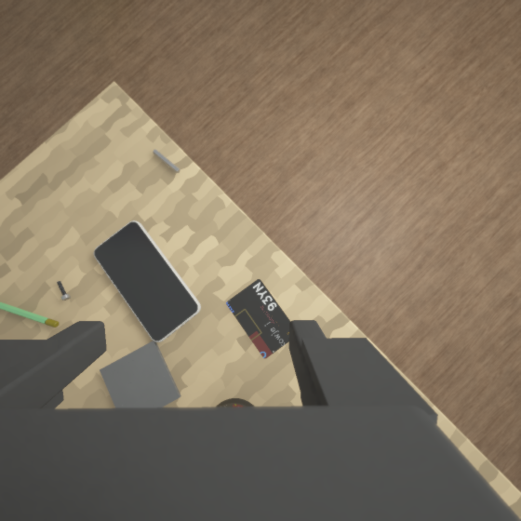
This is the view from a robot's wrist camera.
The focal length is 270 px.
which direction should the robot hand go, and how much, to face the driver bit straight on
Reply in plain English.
I'd say 9.5 cm to the left and 13.1 cm up.
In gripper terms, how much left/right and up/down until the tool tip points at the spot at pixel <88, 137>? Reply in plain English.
Correction is 21.0 cm to the left and 16.9 cm up.
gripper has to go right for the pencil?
no
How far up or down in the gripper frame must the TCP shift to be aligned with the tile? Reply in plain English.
Looks like 14.3 cm down.
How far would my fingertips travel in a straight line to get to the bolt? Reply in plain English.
32.0 cm, roughly.
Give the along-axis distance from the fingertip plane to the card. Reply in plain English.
The card is 20.6 cm ahead.
